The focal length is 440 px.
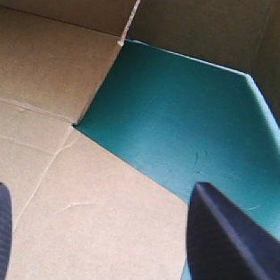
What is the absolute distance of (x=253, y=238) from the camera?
0.094m

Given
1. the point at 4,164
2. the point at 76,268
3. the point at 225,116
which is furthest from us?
the point at 225,116

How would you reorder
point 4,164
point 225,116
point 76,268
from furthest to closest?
point 225,116
point 4,164
point 76,268

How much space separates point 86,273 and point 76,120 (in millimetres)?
106

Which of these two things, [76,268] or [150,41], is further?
[150,41]

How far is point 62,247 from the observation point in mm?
264

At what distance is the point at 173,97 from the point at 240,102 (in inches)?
1.92

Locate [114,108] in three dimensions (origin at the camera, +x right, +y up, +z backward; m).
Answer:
(-0.018, 0.023, -0.324)

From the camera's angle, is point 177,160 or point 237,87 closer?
point 177,160

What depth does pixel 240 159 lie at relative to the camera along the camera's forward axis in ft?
1.015

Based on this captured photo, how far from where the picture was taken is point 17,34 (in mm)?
361

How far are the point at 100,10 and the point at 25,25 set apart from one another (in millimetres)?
70

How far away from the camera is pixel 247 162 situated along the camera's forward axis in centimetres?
30.9

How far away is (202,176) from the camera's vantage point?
0.299 metres

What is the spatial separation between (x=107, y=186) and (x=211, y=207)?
0.186 metres

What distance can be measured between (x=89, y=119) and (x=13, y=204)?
0.081m

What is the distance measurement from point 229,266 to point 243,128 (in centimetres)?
23.8

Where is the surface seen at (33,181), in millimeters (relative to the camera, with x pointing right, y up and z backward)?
(-68, -27, -286)

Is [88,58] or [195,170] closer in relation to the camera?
[195,170]

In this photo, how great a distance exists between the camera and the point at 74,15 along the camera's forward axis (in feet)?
1.181

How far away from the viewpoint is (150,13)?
340 millimetres

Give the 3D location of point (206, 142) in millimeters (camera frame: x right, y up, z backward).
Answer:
(45, -1, -314)

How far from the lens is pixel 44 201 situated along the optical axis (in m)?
0.279
